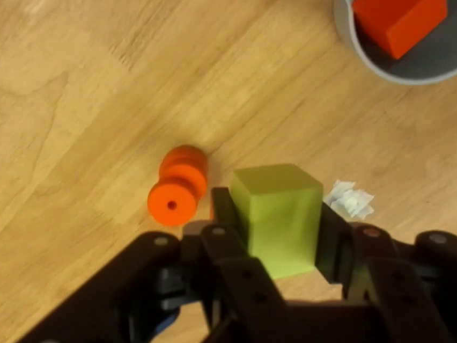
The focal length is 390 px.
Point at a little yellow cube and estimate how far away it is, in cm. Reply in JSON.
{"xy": [286, 226], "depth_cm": 14.2}
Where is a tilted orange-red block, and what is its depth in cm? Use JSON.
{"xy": [403, 8], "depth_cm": 19.6}
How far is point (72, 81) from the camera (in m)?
0.298
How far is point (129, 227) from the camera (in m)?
0.349
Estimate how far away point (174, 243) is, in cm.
11.9
